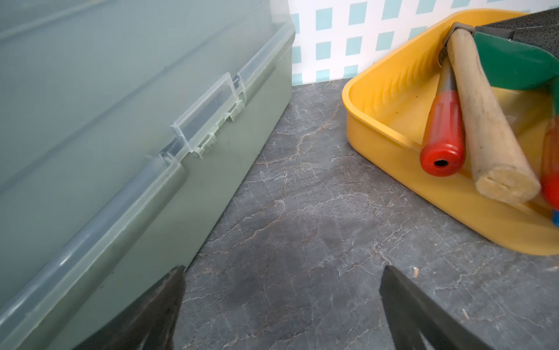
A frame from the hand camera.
1. For alignment with the wooden handle, what lateral step should the arm take (centimetres)? Count right as positive.
13
2. vertical distance from gripper axis to the wooden handle (tool frame) (centimetres)? Use signs: + is down.
-3
3. Along the direction of approach, how far does the wooden handle lie ahead of the tips (centimetres)?
4
